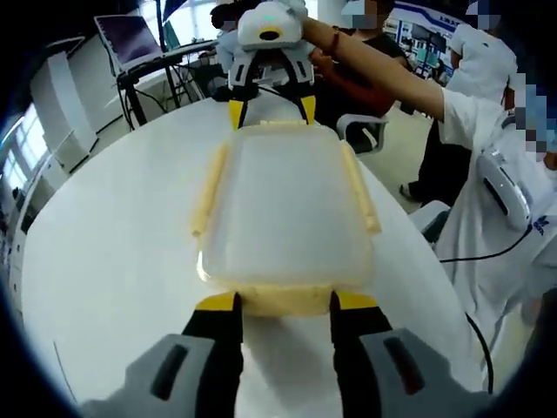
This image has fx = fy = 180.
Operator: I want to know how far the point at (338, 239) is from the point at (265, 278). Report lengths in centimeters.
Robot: Approximately 6.5 cm.
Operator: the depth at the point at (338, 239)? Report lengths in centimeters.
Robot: Approximately 14.0 cm.
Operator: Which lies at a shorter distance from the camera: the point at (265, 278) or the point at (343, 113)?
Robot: The point at (265, 278).
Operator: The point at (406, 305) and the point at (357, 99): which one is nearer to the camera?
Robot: The point at (406, 305).
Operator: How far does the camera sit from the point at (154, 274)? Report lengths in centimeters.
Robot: Approximately 12.5 cm.
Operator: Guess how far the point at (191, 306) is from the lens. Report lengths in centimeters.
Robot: Approximately 11.3 cm.
